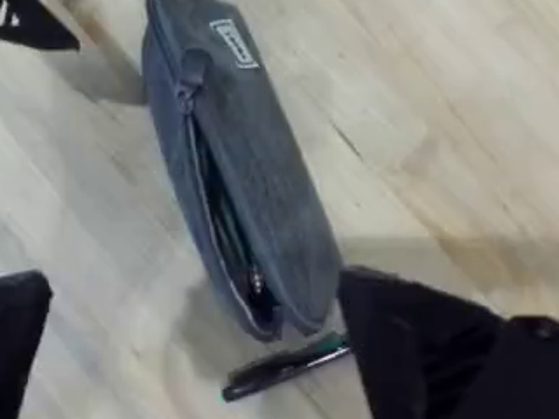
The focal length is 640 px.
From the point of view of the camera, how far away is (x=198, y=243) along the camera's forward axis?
1.232ft

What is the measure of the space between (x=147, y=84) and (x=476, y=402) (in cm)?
31.1

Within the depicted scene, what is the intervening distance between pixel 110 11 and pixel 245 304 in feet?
0.79

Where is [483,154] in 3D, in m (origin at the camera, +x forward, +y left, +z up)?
(0.445, -0.131, 0.036)

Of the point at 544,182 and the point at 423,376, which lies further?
the point at 544,182

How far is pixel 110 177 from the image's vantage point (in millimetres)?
454

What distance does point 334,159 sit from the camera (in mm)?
448

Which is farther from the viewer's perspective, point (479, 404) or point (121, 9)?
point (121, 9)

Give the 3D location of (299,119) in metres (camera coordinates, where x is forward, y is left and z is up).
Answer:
(0.450, -0.013, 0.062)

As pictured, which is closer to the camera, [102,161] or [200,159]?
[200,159]

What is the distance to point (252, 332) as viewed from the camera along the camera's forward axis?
36.9 centimetres

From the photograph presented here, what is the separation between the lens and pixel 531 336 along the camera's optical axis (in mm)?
171

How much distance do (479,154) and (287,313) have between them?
173 millimetres

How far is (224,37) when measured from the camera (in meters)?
0.40

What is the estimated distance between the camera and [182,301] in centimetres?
45.0

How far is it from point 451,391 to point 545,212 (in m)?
0.32

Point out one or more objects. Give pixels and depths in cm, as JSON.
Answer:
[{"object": "bag", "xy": [254, 198], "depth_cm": 37.0}]

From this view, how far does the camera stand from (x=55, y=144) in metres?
0.46
